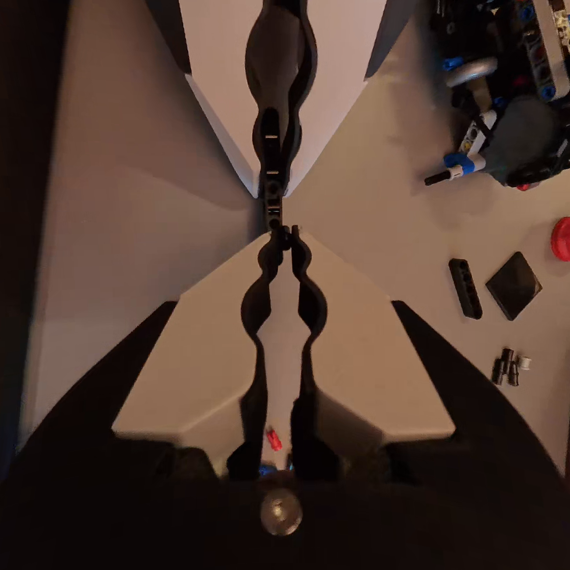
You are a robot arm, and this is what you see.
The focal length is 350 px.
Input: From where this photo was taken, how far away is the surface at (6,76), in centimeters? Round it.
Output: 13 centimeters
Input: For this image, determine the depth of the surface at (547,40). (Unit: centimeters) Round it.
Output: 14 centimeters
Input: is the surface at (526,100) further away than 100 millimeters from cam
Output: Yes
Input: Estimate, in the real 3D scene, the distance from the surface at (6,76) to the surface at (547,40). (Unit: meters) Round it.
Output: 0.21 meters
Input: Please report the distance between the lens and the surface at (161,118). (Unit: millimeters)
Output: 157 millimeters
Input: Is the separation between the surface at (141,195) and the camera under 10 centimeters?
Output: No
